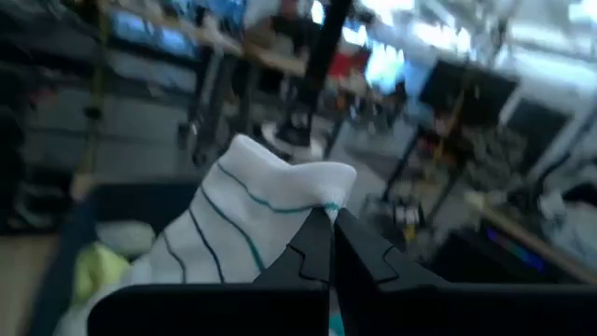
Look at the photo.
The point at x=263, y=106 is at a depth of 2.32 m.
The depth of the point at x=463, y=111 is 2.22 m.
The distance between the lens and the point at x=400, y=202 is 2.61 m.
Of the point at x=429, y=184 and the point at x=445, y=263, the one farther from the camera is the point at x=429, y=184.
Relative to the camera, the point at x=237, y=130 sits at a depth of 2.37 m.
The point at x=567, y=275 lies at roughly 1.59 m from the camera.
